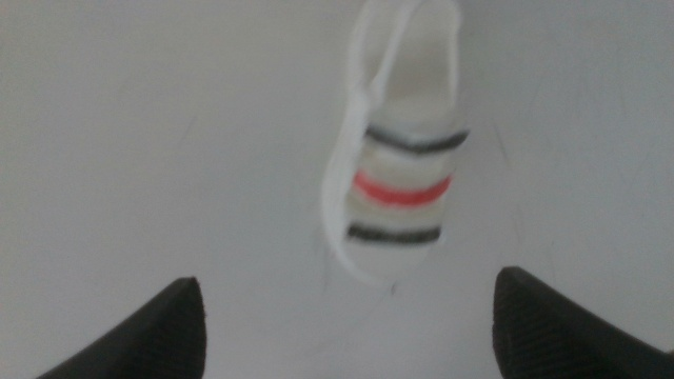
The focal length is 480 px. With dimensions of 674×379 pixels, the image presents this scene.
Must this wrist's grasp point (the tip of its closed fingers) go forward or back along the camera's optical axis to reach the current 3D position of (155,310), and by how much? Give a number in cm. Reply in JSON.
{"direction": "back", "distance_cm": 2.2}

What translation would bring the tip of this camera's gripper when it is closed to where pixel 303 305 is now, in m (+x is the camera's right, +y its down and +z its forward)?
(-0.023, 0.028, 0.118)

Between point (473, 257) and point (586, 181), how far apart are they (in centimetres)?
6.9

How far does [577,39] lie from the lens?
22.9cm

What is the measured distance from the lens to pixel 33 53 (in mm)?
204

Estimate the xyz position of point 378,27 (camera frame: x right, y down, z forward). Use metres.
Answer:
(0.016, -0.072, 0.210)

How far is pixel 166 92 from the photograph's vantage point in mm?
212

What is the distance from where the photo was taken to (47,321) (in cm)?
22.4

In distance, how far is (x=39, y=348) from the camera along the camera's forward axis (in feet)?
0.74

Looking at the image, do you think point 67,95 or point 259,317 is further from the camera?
point 259,317

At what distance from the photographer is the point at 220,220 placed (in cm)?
22.4

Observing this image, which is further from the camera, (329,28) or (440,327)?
(440,327)

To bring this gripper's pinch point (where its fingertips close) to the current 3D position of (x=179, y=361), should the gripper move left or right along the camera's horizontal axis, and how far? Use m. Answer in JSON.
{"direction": "left", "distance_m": 0.038}

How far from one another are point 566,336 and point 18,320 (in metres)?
0.24

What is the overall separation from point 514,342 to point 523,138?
0.15 m

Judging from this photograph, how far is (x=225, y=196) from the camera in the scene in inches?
8.73

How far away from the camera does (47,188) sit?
8.40 inches

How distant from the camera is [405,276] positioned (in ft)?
0.79

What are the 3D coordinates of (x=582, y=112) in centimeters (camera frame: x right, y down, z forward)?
(11.8, -3.9, 23.5)

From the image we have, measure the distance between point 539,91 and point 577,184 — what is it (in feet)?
0.17

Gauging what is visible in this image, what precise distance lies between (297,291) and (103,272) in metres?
0.09

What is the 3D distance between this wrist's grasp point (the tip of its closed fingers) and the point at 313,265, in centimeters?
11.6

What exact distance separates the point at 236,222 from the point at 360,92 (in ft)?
0.28

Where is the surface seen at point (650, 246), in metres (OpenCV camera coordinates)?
(0.164, 0.029, 0.255)

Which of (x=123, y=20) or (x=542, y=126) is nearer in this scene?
(x=123, y=20)
